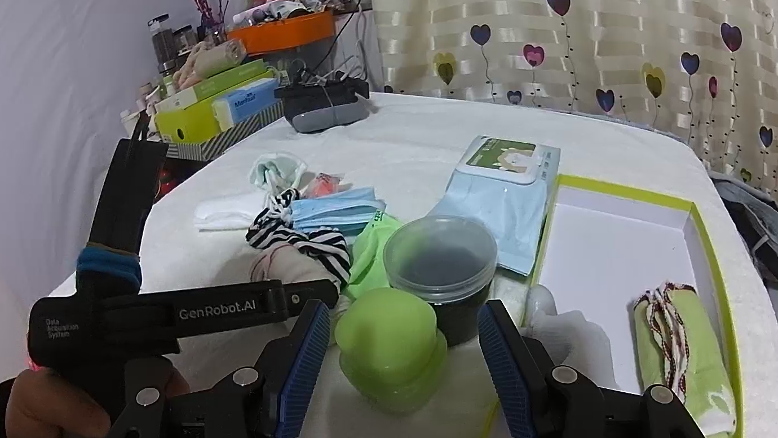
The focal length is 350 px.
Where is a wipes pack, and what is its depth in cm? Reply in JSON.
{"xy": [502, 184], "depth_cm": 24.8}
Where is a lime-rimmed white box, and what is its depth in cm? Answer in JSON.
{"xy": [611, 242], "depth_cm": 27.0}
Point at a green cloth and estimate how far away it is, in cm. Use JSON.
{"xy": [367, 271], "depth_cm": 25.9}
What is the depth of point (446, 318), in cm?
19.4
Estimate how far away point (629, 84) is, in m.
0.58
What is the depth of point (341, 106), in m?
0.56
